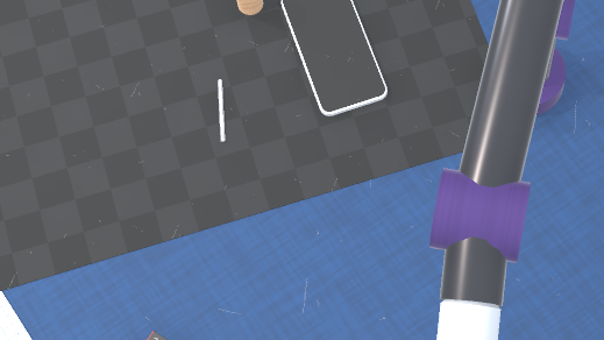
- whats closer to the camera the spot at (534, 68) or the phone at (333, 48)
- The spot at (534, 68) is the nearer one.
- What's the depth of the spot at (353, 69) in this frame?
- 1.60 m.
- What depth would a depth sensor at the camera report for the spot at (348, 79)?
- I'd estimate 1.60 m.
- distance from camera to the spot at (186, 21)?
- Maybe 1.65 m.
